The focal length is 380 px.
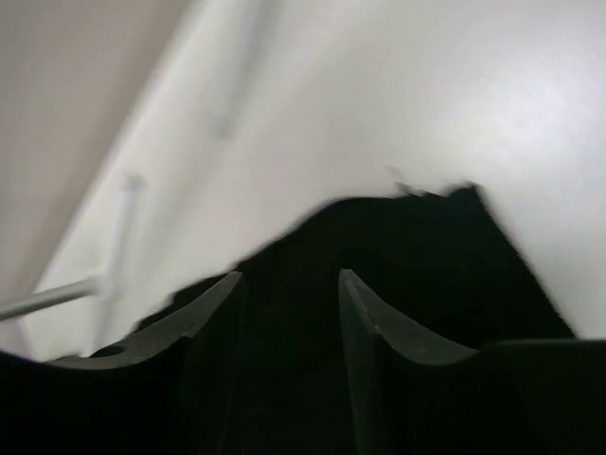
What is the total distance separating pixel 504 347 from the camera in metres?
0.034

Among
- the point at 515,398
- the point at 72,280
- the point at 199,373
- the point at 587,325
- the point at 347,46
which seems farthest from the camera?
the point at 72,280

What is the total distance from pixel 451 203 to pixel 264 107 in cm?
20.4

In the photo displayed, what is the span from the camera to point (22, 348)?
84.4 cm

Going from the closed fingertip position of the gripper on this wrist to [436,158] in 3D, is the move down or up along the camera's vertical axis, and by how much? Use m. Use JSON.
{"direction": "up", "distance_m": 0.074}

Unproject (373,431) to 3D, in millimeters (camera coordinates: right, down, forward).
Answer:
(14, 42, 77)

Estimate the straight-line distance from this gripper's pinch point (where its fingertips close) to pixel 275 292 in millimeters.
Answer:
234

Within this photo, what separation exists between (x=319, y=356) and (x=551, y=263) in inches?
8.23

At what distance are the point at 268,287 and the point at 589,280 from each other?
0.266m

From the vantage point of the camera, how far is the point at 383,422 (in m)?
0.067

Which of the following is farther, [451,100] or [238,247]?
[238,247]

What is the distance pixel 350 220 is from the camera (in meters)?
0.330

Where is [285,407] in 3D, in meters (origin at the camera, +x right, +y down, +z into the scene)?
(-0.020, 0.180, 0.379)

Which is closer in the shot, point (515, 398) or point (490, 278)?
point (515, 398)

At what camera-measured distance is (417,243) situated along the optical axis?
0.970ft

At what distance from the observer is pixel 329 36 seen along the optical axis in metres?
0.326

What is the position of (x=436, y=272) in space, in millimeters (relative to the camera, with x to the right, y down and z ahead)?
(101, 33, 288)

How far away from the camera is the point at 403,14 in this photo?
0.949 ft

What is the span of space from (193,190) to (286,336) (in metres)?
0.205

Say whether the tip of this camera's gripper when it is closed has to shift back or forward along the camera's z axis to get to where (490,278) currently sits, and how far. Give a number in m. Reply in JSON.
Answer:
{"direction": "forward", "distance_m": 0.121}

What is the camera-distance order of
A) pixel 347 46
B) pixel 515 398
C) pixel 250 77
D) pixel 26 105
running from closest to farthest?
1. pixel 515 398
2. pixel 347 46
3. pixel 250 77
4. pixel 26 105

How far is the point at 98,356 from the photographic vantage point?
6.9 centimetres

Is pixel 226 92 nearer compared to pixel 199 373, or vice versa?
pixel 199 373

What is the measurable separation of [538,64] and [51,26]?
446 millimetres

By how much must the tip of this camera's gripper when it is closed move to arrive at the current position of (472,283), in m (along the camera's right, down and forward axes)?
(0.130, 0.020, 0.126)

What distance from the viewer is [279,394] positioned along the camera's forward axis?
0.382 m

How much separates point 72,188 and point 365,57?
1.704 ft
